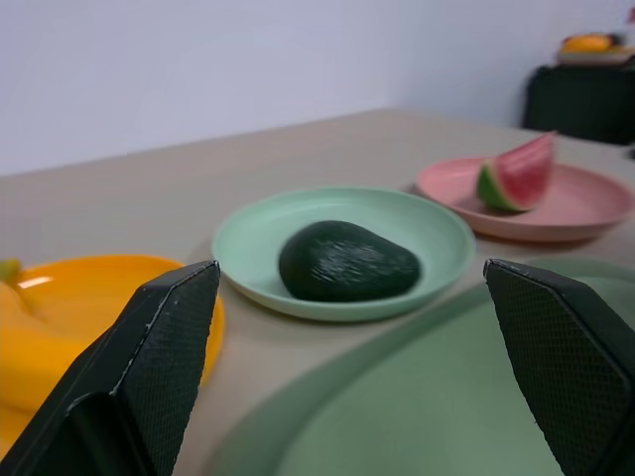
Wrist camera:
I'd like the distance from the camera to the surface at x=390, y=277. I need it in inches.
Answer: Roughly 9.6 in
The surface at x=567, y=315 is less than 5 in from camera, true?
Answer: Yes
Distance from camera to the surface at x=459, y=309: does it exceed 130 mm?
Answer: Yes
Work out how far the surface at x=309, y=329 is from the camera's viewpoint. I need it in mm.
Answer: Roughly 231 mm
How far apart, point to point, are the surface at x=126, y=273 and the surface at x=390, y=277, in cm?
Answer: Roughly 19.1 cm
